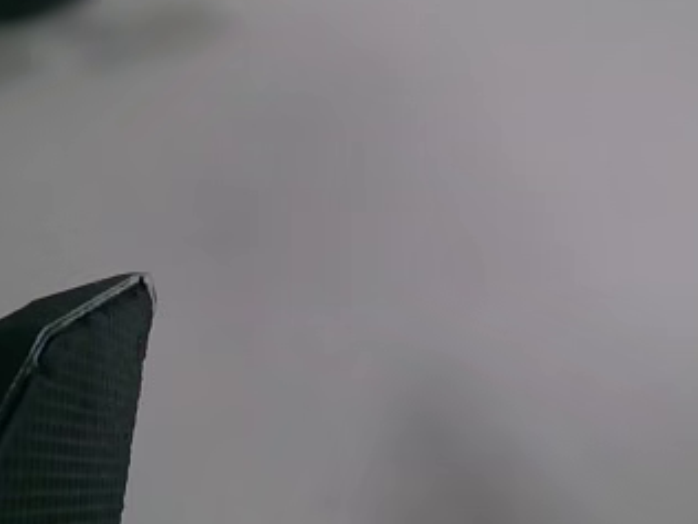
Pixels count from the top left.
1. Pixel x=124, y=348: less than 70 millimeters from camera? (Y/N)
N
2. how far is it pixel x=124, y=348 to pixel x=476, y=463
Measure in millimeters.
The distance is about 116 millimeters.
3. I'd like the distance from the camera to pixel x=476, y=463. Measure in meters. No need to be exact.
Estimated at 0.19 meters.
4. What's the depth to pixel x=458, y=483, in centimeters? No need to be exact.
Looks like 19 centimeters.
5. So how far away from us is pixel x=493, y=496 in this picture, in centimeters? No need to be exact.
19 centimeters or so.
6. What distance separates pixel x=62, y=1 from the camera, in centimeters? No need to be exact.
Somewhere near 35 centimeters.
